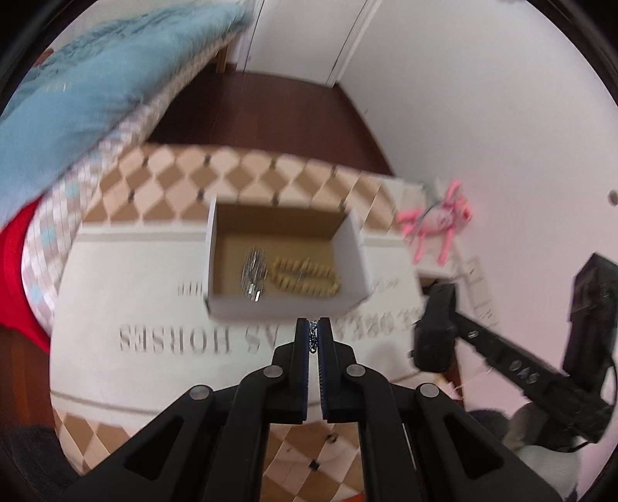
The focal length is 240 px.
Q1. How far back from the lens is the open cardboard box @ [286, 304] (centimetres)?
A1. 24.5 centimetres

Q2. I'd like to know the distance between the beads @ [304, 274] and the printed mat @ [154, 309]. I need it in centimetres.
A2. 20.4 centimetres

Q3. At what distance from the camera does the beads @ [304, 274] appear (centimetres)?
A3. 32.4 centimetres

